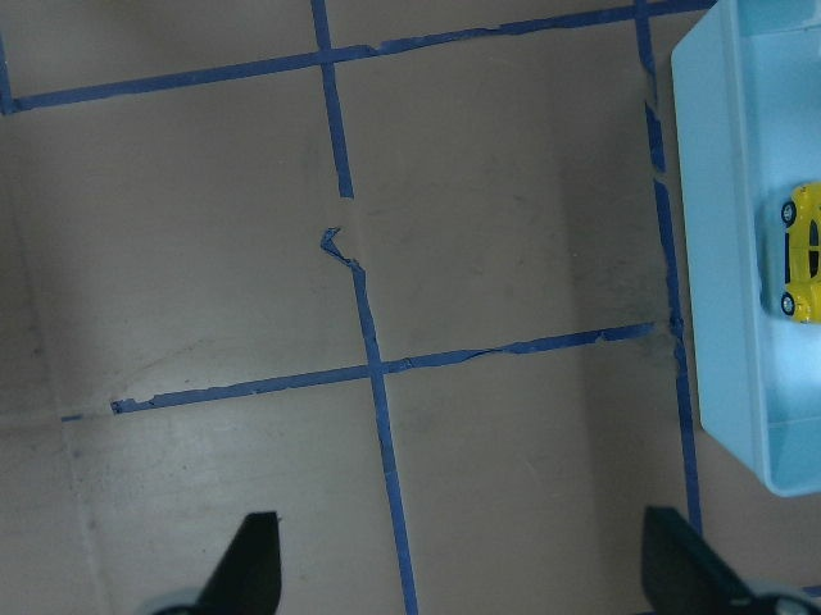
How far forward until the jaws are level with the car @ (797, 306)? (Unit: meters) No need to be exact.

0.28 m

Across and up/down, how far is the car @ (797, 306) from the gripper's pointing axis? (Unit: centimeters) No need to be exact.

right by 27 cm; up by 3 cm

